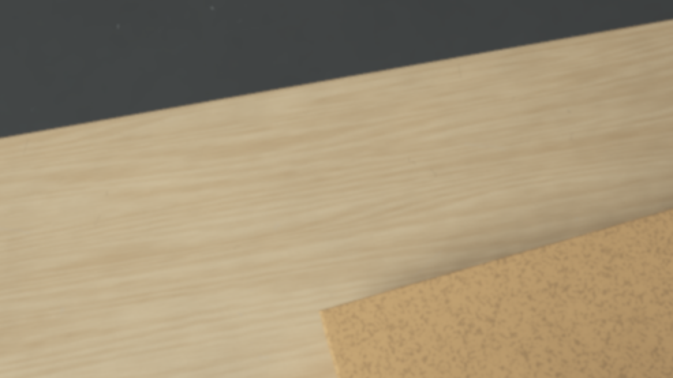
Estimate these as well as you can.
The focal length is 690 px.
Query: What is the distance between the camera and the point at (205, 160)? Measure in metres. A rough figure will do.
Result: 0.30 m.
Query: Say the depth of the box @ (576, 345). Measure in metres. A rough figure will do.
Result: 0.21 m.
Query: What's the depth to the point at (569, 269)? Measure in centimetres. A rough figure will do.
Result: 22 cm.
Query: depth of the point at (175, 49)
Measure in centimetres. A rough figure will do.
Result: 34 cm.
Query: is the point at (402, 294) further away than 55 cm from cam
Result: No.
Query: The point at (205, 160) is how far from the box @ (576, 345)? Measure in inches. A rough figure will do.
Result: 7 in.
